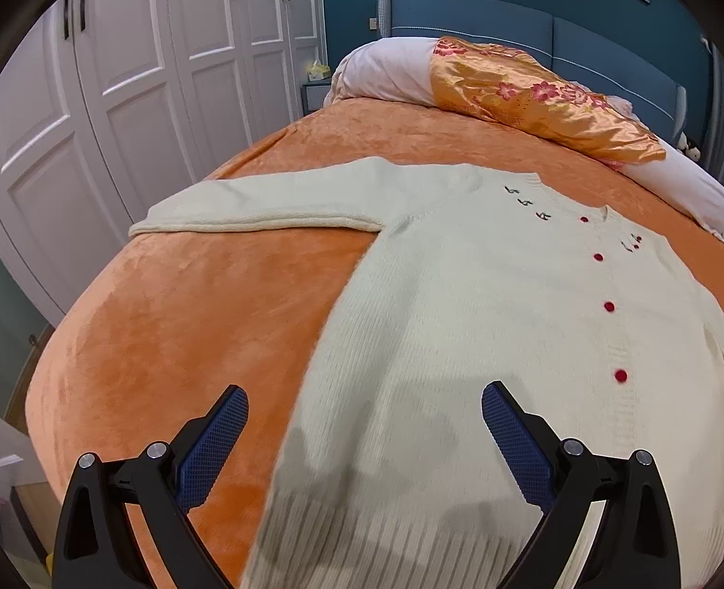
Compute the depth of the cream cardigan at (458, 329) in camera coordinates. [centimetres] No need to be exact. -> 20
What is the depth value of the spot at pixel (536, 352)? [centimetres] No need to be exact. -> 18
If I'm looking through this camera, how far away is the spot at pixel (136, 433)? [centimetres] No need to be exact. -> 15
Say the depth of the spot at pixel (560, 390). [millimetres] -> 161
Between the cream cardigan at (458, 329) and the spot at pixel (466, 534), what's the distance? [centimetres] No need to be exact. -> 14
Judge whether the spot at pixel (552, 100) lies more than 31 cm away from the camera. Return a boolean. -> true
